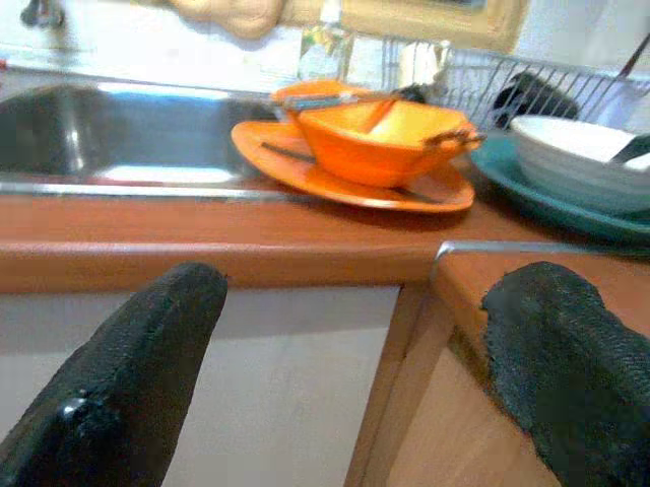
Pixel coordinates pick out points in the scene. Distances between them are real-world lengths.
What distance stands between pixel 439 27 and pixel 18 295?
775 mm

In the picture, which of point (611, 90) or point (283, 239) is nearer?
point (283, 239)

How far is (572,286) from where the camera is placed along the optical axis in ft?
0.258

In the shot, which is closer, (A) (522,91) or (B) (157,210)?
(B) (157,210)

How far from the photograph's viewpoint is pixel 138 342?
0.217 ft

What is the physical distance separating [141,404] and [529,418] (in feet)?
0.234

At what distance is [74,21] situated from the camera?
2.134 feet

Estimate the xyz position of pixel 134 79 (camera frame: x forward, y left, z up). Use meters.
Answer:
(0.663, 0.307, 0.261)

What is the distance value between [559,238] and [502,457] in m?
0.181

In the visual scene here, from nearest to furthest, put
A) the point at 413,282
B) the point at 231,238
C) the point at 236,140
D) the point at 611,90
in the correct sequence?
the point at 231,238 → the point at 413,282 → the point at 236,140 → the point at 611,90

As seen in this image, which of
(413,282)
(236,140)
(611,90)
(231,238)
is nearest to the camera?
(231,238)

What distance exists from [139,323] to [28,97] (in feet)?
2.057

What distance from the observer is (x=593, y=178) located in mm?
328

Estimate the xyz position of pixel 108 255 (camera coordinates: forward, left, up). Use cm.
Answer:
(25.2, 13.3, -0.9)

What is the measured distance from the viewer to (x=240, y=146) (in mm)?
361

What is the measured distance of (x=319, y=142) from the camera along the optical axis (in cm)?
33.2

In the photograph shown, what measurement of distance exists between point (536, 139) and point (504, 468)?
0.850 feet

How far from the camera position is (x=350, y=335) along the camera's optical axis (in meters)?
0.361

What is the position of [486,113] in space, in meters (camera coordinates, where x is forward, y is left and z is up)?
(0.616, -0.246, 0.192)

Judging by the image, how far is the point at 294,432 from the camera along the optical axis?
1.375 ft

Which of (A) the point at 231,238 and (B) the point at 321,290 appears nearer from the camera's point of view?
(A) the point at 231,238

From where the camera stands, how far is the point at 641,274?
30.8 cm

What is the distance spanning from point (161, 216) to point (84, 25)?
1.835 ft
